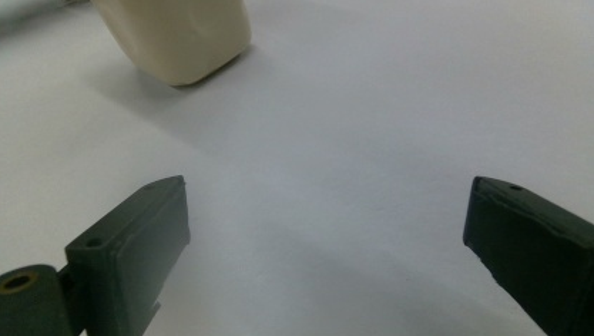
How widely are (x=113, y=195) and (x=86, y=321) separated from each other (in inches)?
4.83

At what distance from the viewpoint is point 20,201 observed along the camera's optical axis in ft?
0.57

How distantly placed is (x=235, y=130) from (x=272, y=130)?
23 millimetres

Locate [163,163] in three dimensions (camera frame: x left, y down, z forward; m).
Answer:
(0.077, -0.003, 0.179)

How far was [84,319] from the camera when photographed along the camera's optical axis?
0.06 metres

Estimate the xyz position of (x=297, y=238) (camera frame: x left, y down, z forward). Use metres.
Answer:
(0.000, 0.032, 0.140)

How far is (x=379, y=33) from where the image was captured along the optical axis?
0.24 metres

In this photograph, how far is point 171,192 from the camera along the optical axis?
8.4cm

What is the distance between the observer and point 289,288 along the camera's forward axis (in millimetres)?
127

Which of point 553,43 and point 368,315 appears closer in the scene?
point 368,315

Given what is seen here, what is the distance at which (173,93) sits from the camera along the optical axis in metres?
0.22

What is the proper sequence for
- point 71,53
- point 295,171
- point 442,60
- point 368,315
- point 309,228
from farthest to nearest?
point 71,53 → point 442,60 → point 295,171 → point 309,228 → point 368,315

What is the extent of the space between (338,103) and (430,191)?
0.08 metres

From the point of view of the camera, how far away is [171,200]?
83 millimetres

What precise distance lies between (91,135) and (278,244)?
0.15 metres

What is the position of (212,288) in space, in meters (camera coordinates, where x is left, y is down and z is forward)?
(0.036, 0.051, 0.131)

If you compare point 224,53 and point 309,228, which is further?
point 224,53

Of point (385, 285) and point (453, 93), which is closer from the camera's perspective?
point (385, 285)

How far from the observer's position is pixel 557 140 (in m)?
0.16

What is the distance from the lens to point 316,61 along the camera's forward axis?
22.3 cm

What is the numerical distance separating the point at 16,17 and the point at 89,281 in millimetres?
426

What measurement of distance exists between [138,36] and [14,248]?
0.435 ft

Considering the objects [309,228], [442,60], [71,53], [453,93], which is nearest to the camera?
[309,228]
